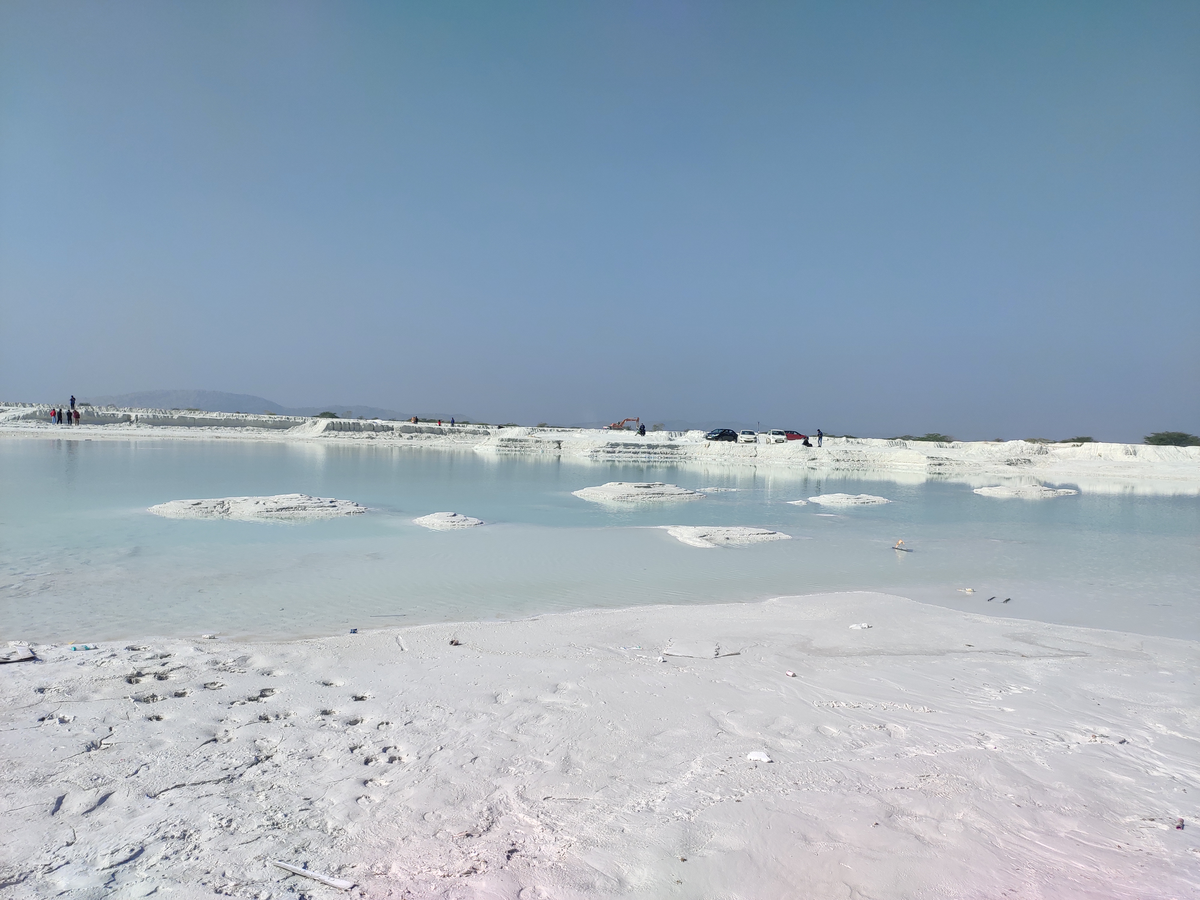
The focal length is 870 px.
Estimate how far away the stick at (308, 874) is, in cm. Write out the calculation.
Edge pixels: (272, 863), (352, 887)
Real size ≈ 33.3 cm
Size in pixels = √((352 − 272)² + (887 − 863)²) = 84 px
Depth = focal length × real size ÷ size in pixels = 870 × 33.3 ÷ 84 = 344.9 cm
